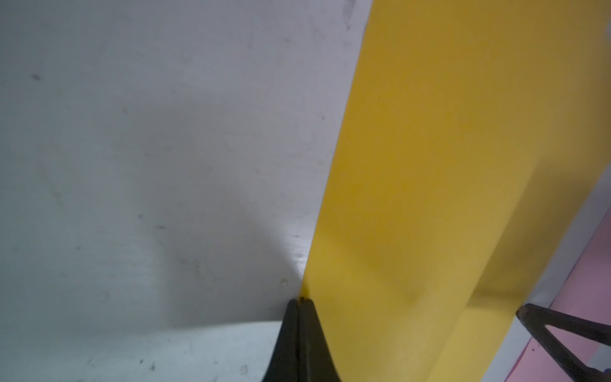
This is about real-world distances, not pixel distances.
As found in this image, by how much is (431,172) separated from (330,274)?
0.06m

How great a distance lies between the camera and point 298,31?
0.06m

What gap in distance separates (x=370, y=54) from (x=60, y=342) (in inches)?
5.33

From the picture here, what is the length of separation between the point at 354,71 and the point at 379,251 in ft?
0.23

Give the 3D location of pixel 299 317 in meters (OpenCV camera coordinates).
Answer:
(-0.001, 0.047, 0.082)

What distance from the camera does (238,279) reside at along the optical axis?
8.4 centimetres

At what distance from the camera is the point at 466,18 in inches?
2.84

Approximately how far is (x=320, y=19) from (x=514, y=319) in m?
0.24

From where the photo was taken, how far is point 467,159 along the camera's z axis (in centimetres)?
9.0

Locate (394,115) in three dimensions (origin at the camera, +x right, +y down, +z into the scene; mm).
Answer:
(33, -25, 77)

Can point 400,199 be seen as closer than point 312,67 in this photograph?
No

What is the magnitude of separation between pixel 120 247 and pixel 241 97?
5.8 cm

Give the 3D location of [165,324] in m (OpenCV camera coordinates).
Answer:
(-0.051, 0.048, 0.080)

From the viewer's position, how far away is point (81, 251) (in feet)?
0.21

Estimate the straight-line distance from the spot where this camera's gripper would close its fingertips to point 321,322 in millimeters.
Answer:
15

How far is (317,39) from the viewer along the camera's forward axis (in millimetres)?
66

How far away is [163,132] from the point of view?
0.200 ft

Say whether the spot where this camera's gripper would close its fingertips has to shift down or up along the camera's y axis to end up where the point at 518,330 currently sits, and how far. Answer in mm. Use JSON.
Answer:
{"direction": "down", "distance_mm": 62}

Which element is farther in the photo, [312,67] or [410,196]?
[410,196]

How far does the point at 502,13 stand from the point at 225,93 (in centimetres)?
9.8

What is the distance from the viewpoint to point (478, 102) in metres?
0.08

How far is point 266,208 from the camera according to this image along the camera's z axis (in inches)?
3.09

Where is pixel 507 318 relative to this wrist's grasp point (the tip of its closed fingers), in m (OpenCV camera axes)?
(0.156, 0.043, 0.067)

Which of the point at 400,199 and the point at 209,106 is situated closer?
the point at 209,106

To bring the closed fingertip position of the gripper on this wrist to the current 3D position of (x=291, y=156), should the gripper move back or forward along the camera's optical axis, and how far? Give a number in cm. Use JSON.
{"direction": "back", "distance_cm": 2.0}
